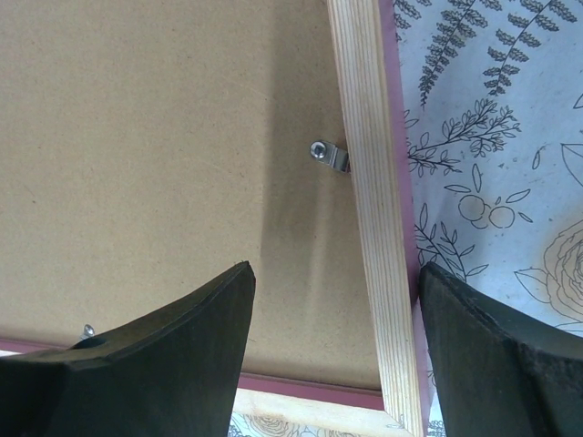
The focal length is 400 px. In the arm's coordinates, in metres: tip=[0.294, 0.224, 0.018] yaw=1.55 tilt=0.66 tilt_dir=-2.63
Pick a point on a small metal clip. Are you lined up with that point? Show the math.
Small metal clip: pixel (326, 154)
Where the gripper would land if lowered vertically: (343, 261)
Error right in the image ≈ -0.006 m
Error up in the image ≈ 0.043 m
Image right, in the arm's axes = (cos(yaw), sin(yaw)) = (cos(1.55), sin(1.55)) = (0.021, 1.000)
Image up, in the arm's axes = (-sin(yaw), cos(yaw)) = (-1.000, 0.021)
Move = error right × image right + error up × image up = -0.006 × (0.021, 1.000) + 0.043 × (-1.000, 0.021) = (-0.043, -0.005) m
Target = tip + move = (0.294, 0.224) + (-0.043, -0.005) = (0.251, 0.219) m
Distance to move = √((-0.043)² + (-0.005)²) = 0.043 m
Lined up (within 0.02 m)? 0.043 ≥ 0.02, so no
